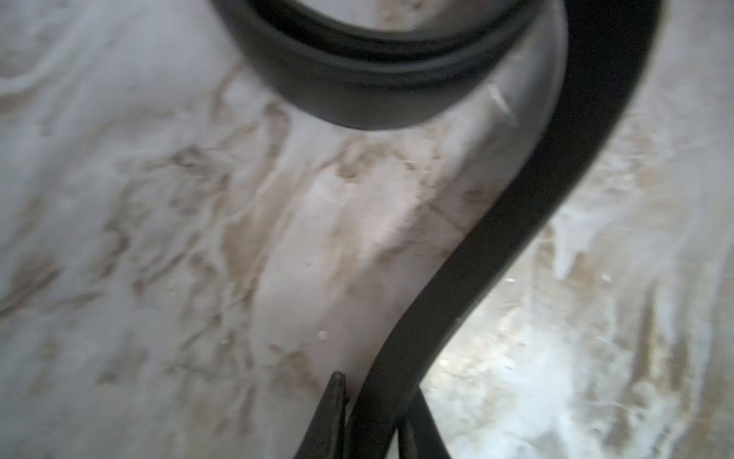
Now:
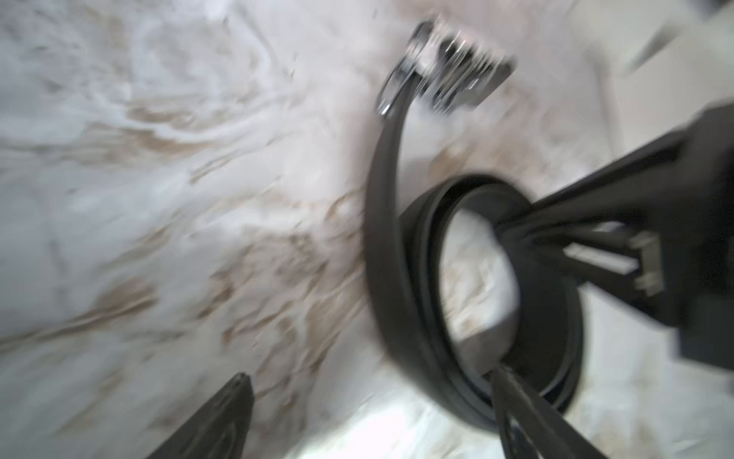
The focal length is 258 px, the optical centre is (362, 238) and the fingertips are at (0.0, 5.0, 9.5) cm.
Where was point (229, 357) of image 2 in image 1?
[147, 308]
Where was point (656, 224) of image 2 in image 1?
out of view
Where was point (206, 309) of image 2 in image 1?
[108, 265]
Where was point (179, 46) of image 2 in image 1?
out of view
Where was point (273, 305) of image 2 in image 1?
[177, 242]
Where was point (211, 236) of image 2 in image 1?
[87, 187]
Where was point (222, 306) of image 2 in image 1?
[124, 258]
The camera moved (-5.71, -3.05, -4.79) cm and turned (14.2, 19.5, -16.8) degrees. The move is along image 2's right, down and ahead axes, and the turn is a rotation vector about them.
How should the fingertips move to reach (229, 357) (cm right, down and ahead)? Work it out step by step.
Match in image 1: (147, 308)
Lens distortion: small
Corrected for the turn = (147, 308) rotated by (-14.2, -19.5, 16.8) degrees = (-149, 313)
Shift in x = -149 - 229 = -378 px
Pixels from centre = -149 - 362 = -511 px
Depth = (focal length · move right - pixels from centre · move ahead) / shift = (258 · (-5.71) - (-511) · (-4.79)) / (-378) = (-1473.18 - 2447.69) / (-378) = -3920.87 / (-378) = 10.4 cm
Right of the camera ≈ -5.4 cm
Down from the camera ≈ 4.5 cm
Offset = (right, down, depth) - fingertips = (-5.4, 4.5, 10.4) - (0.0, 5.0, 9.5) = (-5.4, -0.5, 0.9) cm
Would the fingertips close on that exact spot? no
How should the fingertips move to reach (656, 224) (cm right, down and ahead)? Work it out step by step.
Match in image 1: out of view, so can't triangulate
Depth ≈ 9.5 cm
Right of the camera = (x - centre x) · depth / focal length = (656 - 362) · 9.5 / 258 = 10.8 cm
Down from the camera = (y - centre y) · depth / focal length = (224 - 238) · 9.5 / 258 = -0.5 cm
Offset = (right, down, depth) - fingertips = (10.8, -0.5, 9.5) - (0.0, 5.0, 9.5) = (10.8, -5.5, 0.0) cm
Would the fingertips close on that exact spot? no
